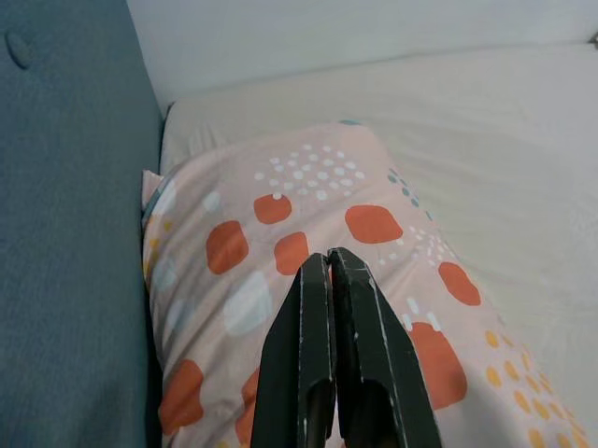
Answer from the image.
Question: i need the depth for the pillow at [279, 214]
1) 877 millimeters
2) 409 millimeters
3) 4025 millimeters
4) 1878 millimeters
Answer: 2

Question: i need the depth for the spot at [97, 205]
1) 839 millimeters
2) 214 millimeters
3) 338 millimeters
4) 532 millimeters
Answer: 3

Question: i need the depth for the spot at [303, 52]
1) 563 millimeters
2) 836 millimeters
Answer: 2

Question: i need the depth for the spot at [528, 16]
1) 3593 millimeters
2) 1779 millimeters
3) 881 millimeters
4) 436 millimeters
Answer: 3

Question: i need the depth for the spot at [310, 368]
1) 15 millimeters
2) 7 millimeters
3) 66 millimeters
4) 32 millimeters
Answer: 3

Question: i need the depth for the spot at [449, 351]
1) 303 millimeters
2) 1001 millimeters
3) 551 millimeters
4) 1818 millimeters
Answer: 1

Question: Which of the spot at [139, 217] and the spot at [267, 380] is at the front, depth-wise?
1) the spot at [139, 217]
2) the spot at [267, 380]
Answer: 2

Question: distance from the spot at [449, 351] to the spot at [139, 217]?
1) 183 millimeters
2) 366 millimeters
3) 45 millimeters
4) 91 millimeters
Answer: 2

